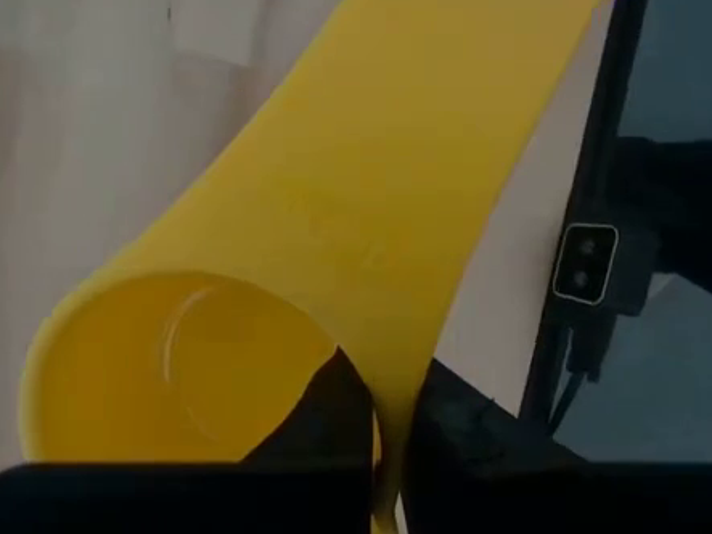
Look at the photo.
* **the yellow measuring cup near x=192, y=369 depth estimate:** 12.3 cm
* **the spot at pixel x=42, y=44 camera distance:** 26.9 cm
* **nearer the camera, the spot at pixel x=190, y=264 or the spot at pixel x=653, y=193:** the spot at pixel x=190, y=264
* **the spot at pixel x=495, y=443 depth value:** 6.4 cm
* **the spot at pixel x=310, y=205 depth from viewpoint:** 7.7 cm
